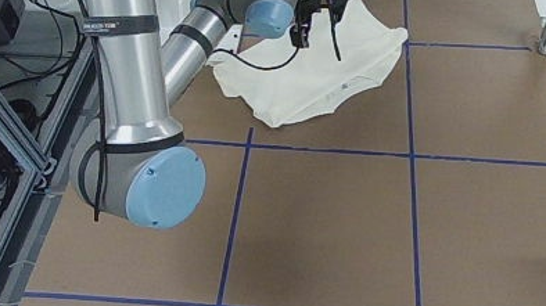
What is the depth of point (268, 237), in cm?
110.7
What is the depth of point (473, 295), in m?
1.03
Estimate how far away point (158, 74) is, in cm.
67.2
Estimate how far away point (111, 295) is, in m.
1.03
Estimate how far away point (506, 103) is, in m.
1.33
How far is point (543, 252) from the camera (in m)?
1.09
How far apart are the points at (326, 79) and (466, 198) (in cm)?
48.0
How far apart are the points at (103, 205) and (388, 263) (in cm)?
59.1
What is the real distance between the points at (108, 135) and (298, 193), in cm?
56.2
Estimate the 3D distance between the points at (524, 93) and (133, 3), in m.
1.06
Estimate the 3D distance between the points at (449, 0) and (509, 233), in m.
0.80
